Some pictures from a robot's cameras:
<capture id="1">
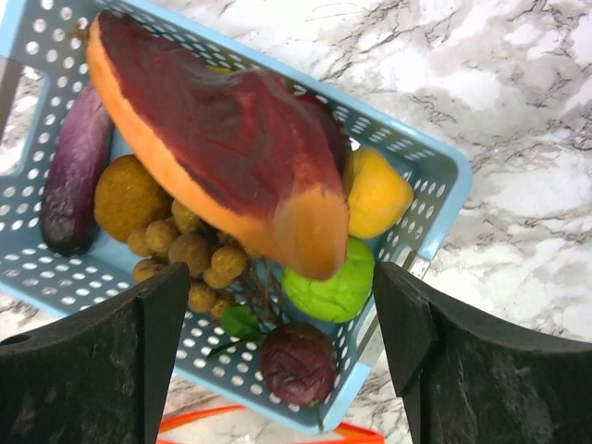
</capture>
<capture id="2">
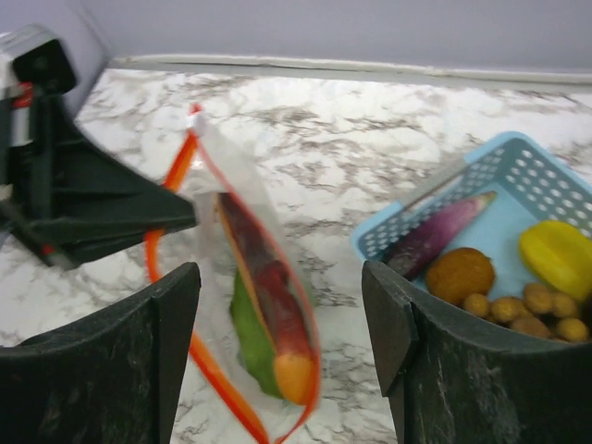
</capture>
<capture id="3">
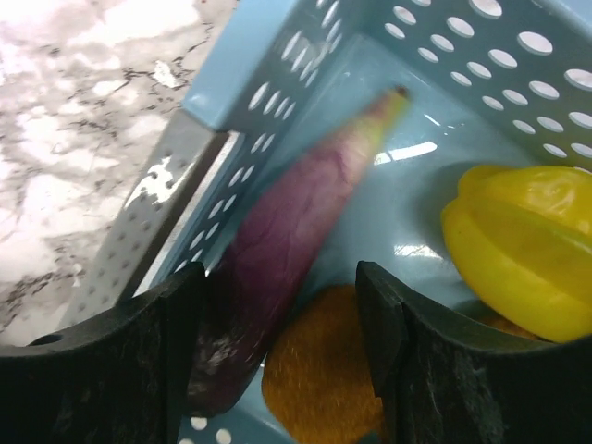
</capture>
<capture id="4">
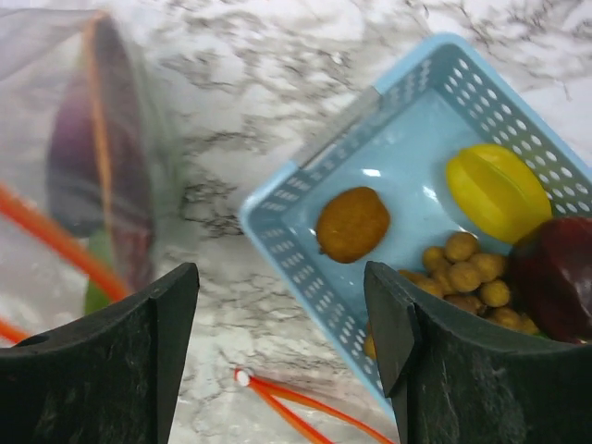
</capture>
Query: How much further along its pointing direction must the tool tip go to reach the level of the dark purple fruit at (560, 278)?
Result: 1.3 in
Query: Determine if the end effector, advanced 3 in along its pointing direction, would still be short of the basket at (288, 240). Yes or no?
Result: Yes
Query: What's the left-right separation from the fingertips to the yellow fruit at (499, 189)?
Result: 6.4 in right
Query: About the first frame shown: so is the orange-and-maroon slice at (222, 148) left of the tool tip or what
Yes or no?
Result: Yes
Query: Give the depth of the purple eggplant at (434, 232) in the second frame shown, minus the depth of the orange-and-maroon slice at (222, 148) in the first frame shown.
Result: 8.3 in
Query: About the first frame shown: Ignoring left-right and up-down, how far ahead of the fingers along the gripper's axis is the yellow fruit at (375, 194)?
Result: 3.5 in
